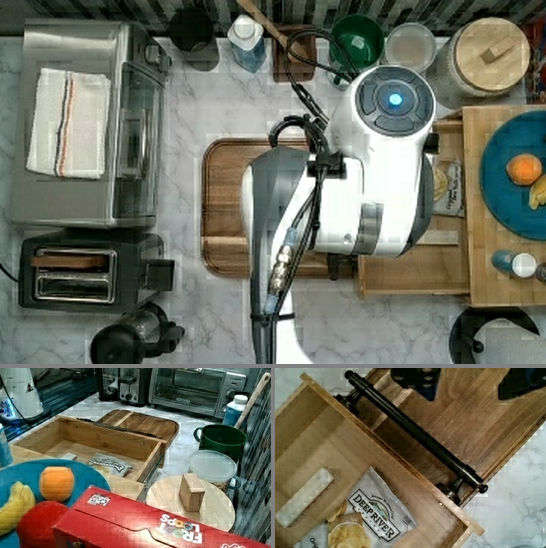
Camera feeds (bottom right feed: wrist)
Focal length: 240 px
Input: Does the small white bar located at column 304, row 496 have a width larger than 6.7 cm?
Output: nope
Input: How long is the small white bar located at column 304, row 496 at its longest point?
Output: 11.6 cm
